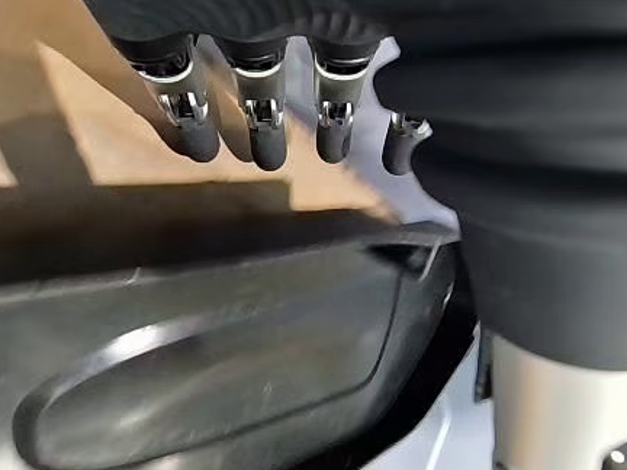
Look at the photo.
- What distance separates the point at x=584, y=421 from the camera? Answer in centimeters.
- 6.7 cm
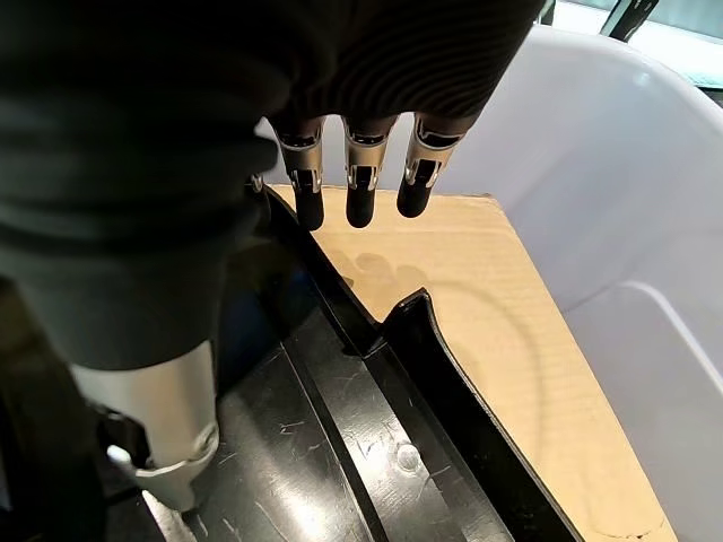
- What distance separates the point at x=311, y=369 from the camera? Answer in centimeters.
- 14.5 cm
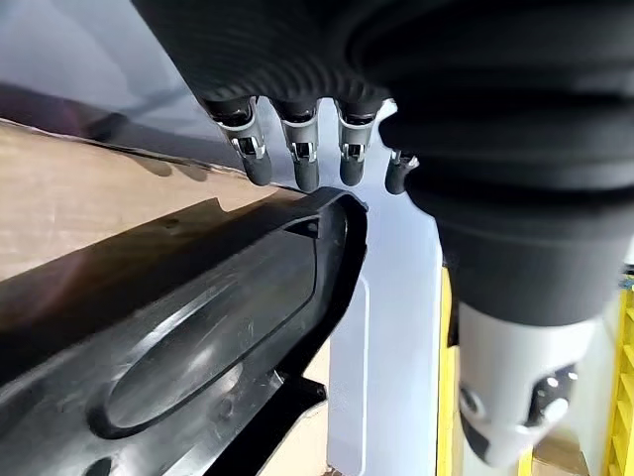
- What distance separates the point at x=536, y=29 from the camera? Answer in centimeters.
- 4.0 cm
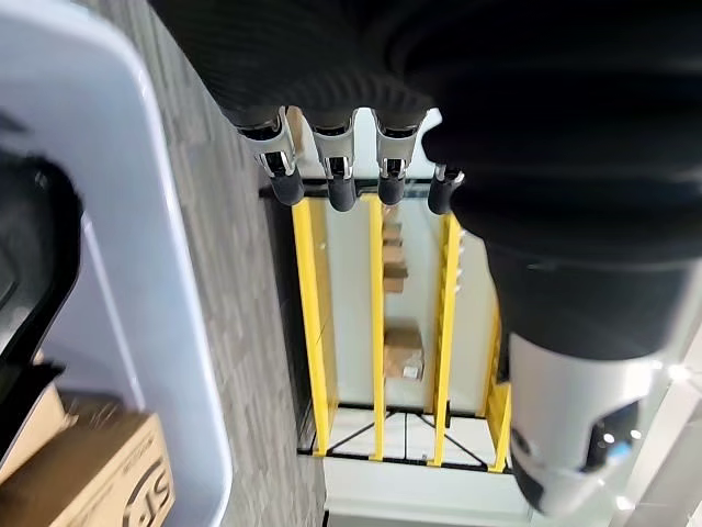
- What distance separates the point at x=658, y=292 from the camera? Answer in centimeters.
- 5.4 cm
